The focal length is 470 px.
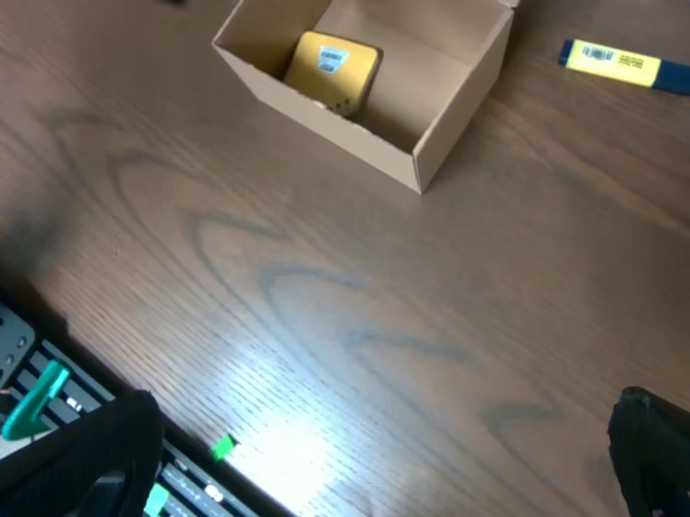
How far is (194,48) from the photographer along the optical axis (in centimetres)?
49.5

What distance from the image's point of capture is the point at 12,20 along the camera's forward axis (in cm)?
54.9

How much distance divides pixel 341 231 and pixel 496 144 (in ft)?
0.535

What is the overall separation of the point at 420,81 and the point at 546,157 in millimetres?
137

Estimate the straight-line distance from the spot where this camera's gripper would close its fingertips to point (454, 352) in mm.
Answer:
319

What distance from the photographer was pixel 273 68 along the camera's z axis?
46.1 centimetres

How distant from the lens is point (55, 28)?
0.536 m

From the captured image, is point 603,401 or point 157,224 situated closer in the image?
point 603,401

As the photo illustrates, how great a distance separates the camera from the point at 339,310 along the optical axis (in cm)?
42.5

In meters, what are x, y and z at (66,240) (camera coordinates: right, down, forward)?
(-0.282, -0.018, 0.494)

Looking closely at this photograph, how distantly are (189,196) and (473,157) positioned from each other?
278 mm

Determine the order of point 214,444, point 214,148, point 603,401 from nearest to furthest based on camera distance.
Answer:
point 603,401
point 214,444
point 214,148

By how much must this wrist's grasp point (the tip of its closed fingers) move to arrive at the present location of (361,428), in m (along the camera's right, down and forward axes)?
(0.008, 0.114, 0.311)

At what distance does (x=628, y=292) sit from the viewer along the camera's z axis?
1.227ft

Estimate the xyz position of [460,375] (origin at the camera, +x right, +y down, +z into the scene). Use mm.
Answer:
(100, 100, 394)

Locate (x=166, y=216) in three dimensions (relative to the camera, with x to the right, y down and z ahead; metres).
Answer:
(-0.176, -0.042, 0.475)

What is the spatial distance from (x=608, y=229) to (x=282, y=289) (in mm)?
294

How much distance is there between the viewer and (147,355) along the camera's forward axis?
1.503 feet

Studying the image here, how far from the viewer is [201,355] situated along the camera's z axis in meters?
0.446

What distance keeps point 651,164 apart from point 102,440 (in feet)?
1.463

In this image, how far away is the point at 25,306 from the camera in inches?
19.40

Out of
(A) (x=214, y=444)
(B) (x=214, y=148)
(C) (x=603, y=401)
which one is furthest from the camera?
(B) (x=214, y=148)

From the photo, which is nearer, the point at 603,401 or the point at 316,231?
the point at 603,401

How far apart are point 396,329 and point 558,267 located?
0.494 feet

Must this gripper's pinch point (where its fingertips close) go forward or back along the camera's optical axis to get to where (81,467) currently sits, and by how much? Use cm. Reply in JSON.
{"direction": "back", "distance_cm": 1.9}

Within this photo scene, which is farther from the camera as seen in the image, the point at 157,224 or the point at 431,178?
the point at 157,224

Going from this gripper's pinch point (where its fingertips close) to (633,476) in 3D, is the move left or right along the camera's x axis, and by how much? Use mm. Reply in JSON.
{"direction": "right", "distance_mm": 46}
